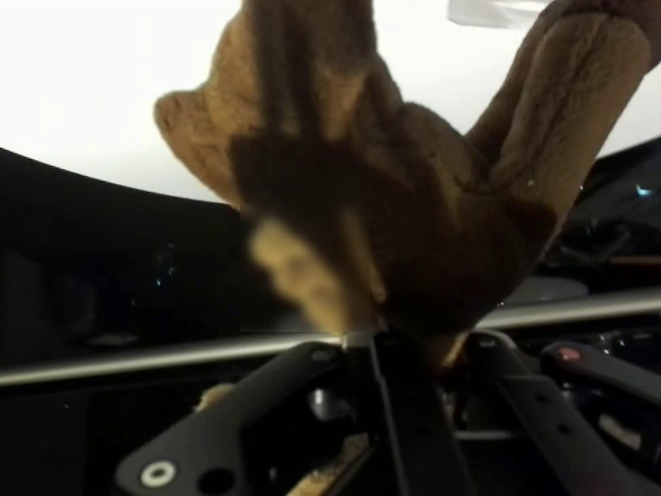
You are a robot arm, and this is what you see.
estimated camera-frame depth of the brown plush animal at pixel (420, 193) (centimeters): 12.5
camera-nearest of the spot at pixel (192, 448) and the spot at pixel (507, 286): spot at pixel (192, 448)
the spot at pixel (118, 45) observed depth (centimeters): 42.5
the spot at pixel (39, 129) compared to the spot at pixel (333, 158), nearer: spot at pixel (333, 158)
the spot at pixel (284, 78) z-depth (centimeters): 11.4
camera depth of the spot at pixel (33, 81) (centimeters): 45.6
